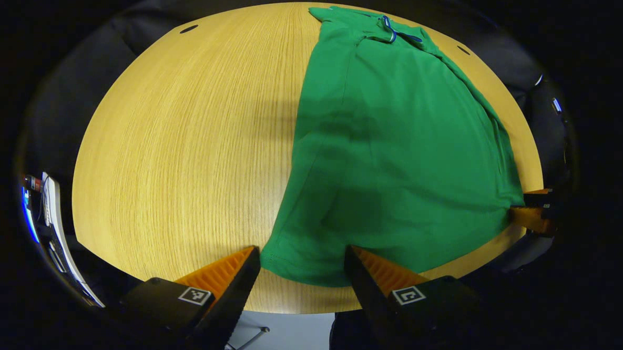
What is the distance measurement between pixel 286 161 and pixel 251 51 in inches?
6.73

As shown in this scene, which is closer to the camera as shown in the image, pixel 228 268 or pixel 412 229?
pixel 228 268

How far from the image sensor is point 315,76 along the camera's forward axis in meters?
0.148

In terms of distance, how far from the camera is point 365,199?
134 mm

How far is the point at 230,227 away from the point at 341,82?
0.189 m

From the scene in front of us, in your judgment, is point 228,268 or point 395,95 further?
point 395,95

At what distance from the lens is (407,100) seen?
147 millimetres

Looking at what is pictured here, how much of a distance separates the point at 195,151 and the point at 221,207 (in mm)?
63

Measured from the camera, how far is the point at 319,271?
0.121 meters

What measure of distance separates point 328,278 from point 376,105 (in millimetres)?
191

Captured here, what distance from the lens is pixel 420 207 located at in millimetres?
133

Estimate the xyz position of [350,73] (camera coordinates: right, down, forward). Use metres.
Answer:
(0.043, -0.126, 0.150)

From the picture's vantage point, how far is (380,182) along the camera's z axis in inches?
5.32

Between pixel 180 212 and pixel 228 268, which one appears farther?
pixel 180 212

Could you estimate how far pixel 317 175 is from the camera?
0.135 m

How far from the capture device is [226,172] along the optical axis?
12.5 centimetres

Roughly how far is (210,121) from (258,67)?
85mm

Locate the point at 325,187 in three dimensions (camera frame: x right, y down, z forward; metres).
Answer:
(0.011, 0.011, 0.135)

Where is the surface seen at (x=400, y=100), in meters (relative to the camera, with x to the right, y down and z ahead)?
(0.096, -0.092, 0.147)

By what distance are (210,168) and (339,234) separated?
0.410ft

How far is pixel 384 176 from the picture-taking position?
13.5 centimetres
